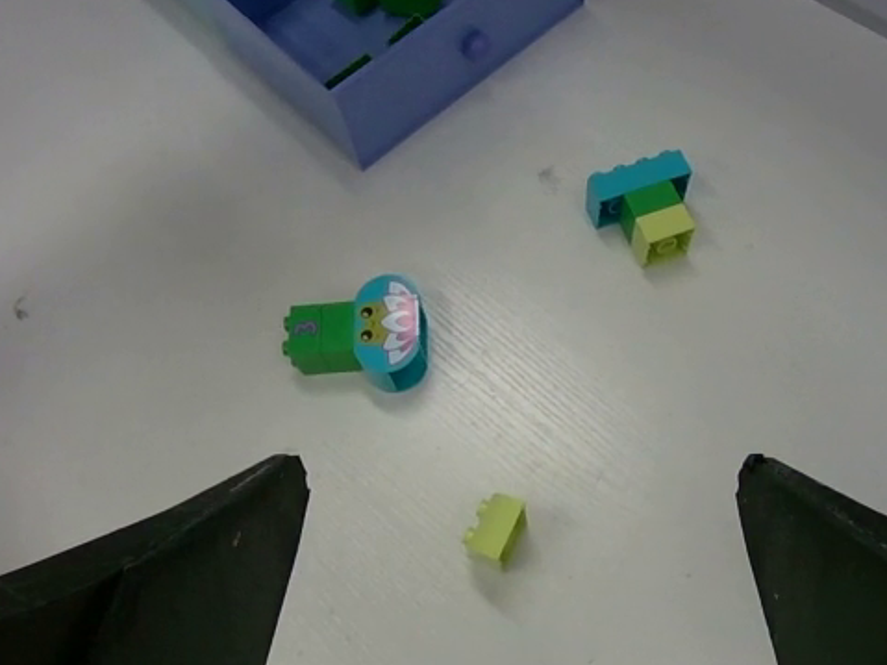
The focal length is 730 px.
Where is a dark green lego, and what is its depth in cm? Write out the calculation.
Pixel: (321, 330)
Opposite edges: (316, 304), (323, 372)
Size in the image = √((323 - 316)² + (372 - 304)²) = 68 px
Physical size ≈ 4.0 cm
Depth = focal length × physical size / size in the image = 730 × 4.0 / 68 = 42.9 cm
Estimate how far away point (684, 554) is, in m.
0.392
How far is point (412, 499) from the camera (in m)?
0.410
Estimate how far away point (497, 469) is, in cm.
41.5
